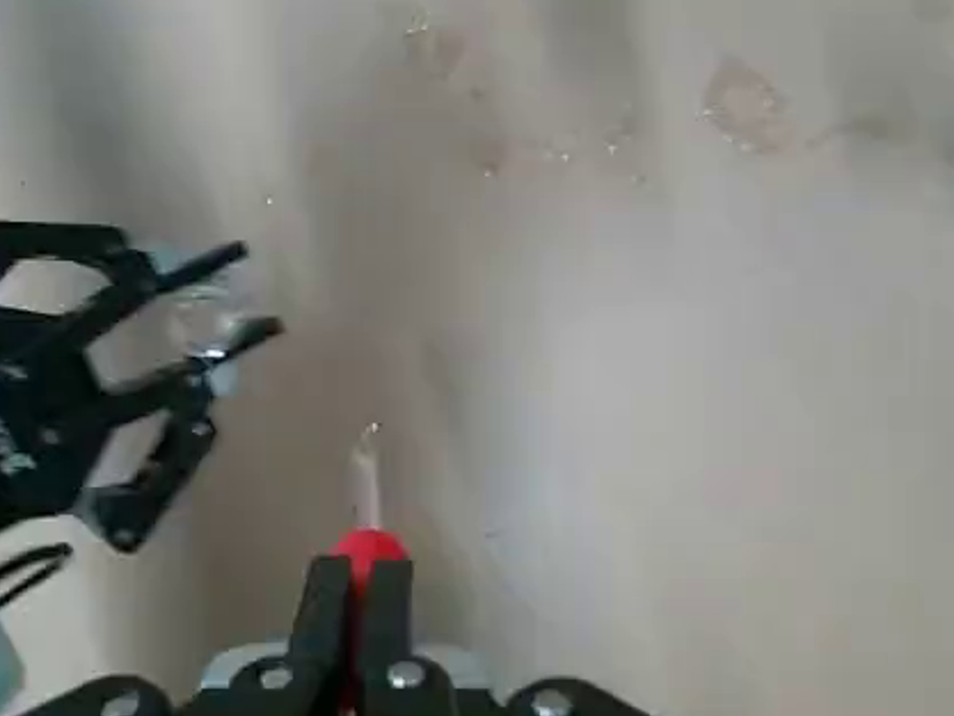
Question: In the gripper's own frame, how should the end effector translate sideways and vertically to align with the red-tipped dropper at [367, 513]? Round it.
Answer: 1 in to the left, 5 in down

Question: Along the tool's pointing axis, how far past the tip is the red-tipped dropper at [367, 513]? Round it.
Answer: 14 in

